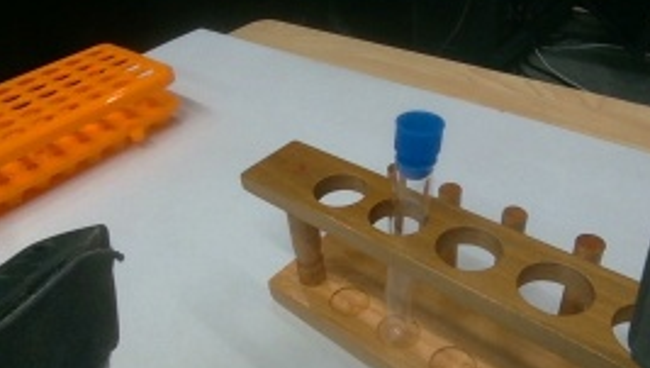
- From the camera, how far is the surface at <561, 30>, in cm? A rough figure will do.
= 203
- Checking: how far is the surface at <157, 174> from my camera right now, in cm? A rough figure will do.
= 40
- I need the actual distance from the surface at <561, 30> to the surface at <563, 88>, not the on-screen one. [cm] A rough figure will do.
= 177
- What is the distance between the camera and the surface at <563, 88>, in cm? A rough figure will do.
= 47
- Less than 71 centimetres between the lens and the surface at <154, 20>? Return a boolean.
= False
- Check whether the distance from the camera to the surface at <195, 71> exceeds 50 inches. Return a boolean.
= False
